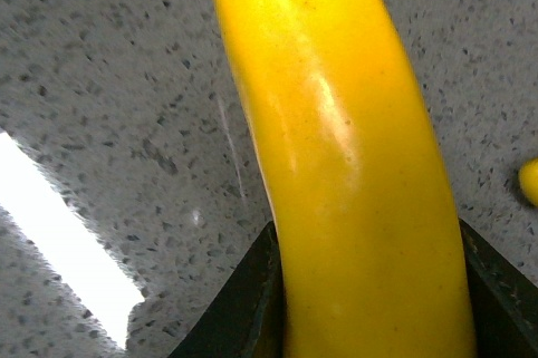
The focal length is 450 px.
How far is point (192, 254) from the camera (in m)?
0.119
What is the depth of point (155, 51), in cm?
12.5
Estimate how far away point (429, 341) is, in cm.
7.1
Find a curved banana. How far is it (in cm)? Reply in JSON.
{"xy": [380, 315], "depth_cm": 7.0}
